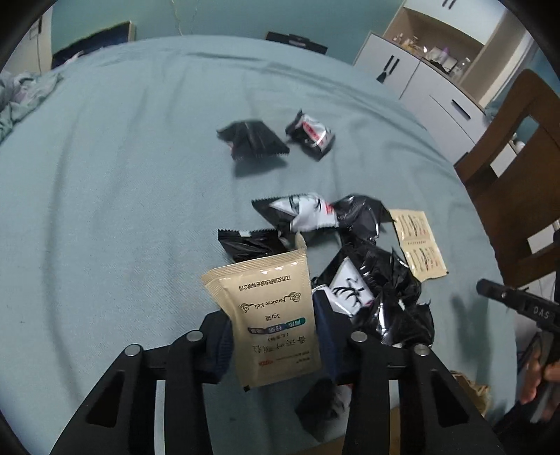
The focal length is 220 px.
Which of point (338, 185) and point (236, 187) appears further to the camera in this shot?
point (338, 185)

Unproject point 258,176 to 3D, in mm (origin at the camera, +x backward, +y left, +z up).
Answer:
(-194, 18, 59)

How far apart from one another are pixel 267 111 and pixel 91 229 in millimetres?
245

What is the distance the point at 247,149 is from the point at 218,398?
0.194m

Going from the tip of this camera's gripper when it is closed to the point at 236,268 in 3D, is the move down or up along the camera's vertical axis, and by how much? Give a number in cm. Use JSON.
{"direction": "up", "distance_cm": 2.1}

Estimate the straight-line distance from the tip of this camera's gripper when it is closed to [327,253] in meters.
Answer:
0.068

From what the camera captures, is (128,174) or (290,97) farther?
(290,97)

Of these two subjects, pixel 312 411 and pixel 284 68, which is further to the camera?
pixel 284 68

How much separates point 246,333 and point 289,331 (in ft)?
0.072

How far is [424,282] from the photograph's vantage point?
7.90 inches

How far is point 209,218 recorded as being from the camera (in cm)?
16.2

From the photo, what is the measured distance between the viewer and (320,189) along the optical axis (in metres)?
0.209

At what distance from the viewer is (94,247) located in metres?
0.121

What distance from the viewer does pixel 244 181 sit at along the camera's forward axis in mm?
187

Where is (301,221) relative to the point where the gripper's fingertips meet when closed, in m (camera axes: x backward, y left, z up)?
(-0.021, -0.017, 0.048)

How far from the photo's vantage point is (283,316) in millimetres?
101

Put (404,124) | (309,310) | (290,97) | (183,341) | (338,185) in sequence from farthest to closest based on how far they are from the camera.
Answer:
(404,124)
(290,97)
(338,185)
(309,310)
(183,341)

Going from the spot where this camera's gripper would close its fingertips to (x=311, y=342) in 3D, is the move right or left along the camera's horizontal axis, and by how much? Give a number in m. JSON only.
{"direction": "right", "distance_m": 0.018}

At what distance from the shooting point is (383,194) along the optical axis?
0.793 feet

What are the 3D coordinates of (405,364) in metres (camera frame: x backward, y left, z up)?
(-0.062, -0.049, -0.048)

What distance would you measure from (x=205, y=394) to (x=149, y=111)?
29.6 centimetres

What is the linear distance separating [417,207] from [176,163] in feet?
0.988

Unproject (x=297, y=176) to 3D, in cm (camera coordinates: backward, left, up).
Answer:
(-20.8, -2.0, 6.2)

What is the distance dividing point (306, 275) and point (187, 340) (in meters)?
0.063

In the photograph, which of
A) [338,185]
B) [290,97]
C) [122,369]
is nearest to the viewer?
[122,369]

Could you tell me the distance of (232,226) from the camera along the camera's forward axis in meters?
0.164

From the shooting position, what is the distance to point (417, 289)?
15.5 centimetres
